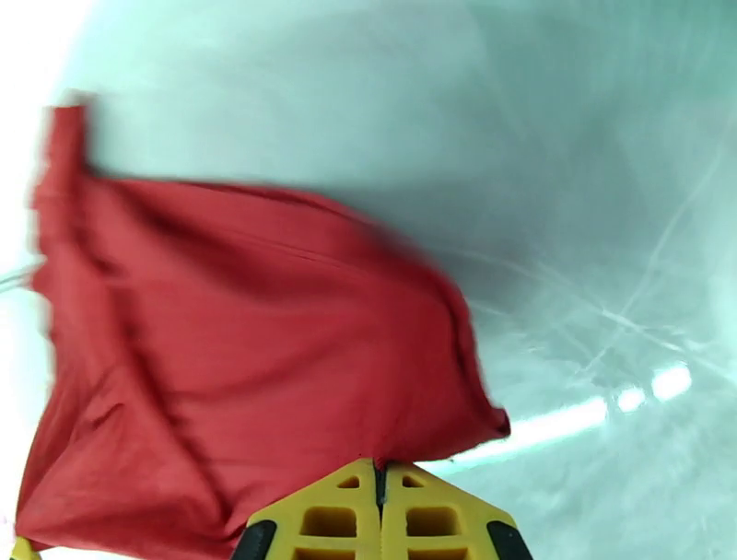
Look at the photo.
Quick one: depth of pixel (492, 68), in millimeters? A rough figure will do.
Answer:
103
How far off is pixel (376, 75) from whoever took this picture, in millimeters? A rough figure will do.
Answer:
120
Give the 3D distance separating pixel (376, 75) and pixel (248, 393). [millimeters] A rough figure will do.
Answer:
151
